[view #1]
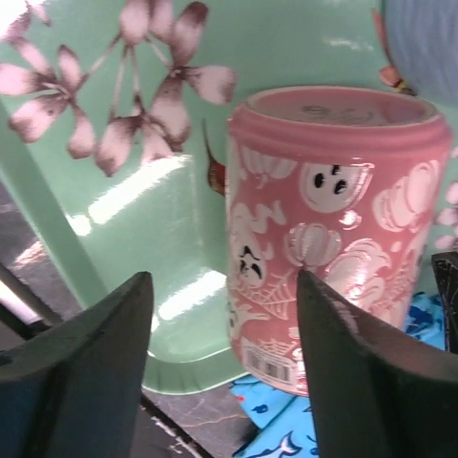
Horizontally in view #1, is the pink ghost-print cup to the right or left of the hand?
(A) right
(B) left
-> A
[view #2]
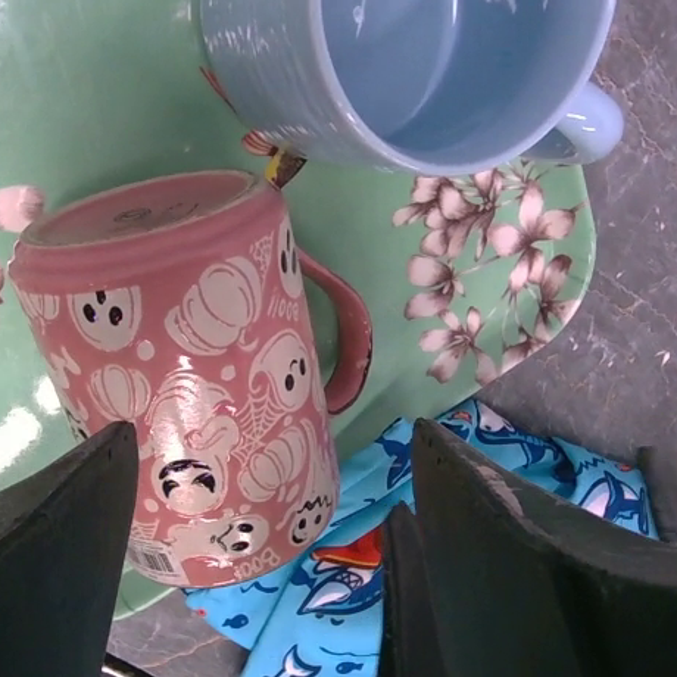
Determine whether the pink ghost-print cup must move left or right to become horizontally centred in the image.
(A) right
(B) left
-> A
